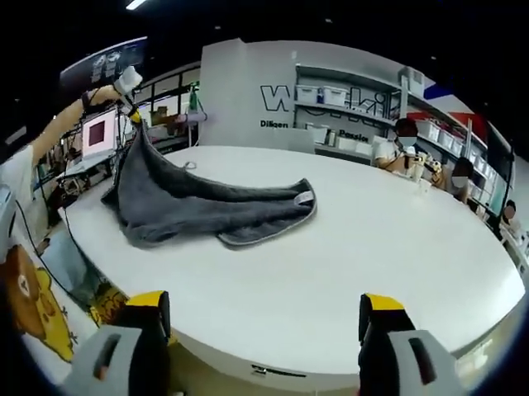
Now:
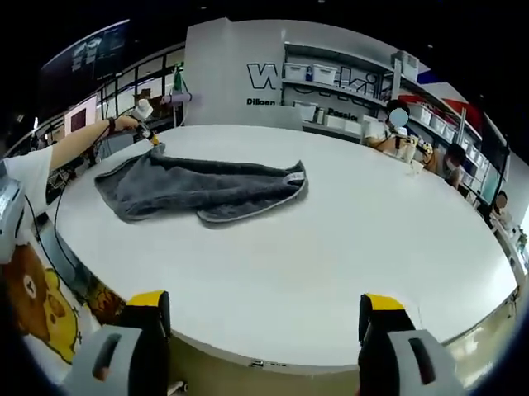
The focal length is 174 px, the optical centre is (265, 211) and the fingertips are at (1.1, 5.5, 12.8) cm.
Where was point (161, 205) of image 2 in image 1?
[181, 230]
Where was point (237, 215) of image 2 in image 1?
[257, 238]
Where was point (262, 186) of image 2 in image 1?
[276, 208]
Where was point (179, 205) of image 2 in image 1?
[200, 229]
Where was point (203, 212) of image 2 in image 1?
[224, 235]
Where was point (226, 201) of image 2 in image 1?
[245, 223]
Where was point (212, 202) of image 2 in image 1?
[232, 225]
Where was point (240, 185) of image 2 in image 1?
[254, 207]
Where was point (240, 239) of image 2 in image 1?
[255, 259]
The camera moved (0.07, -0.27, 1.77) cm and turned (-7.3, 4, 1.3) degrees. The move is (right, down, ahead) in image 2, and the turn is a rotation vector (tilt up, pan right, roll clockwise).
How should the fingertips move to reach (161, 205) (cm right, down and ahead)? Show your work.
Match in image 1: (181, 230)
Lens distortion: too large to triangulate
Depth ≈ 26.5 cm
Right of the camera ≈ -18.1 cm
Down from the camera ≈ -1.1 cm
Offset = (right, down, depth) - fingertips = (-18.1, -1.1, 26.5) - (1.1, 5.5, 12.8) = (-19.2, -6.6, 13.7) cm
Would the fingertips close on that exact spot? no
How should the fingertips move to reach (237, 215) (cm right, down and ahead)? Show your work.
Match in image 1: (257, 238)
Lens distortion: small
Without the rotation = (257, 238) rotated by (7.3, -4, -1.3) degrees = (245, 216)
Shift in x = 245 - 237 = 8 px, too small to triangulate
Depth ≈ 28.5 cm
Right of the camera = (x - centre x) * depth / focal length = (237 - 265) * 28.5 / 174 = -4.6 cm
Down from the camera = (y - centre y) * depth / focal length = (215 - 211) * 28.5 / 174 = 0.7 cm
Offset = (right, down, depth) - fingertips = (-4.6, 0.7, 28.5) - (1.1, 5.5, 12.8) = (-5.7, -4.8, 15.7) cm
Would the fingertips close on that exact spot? no
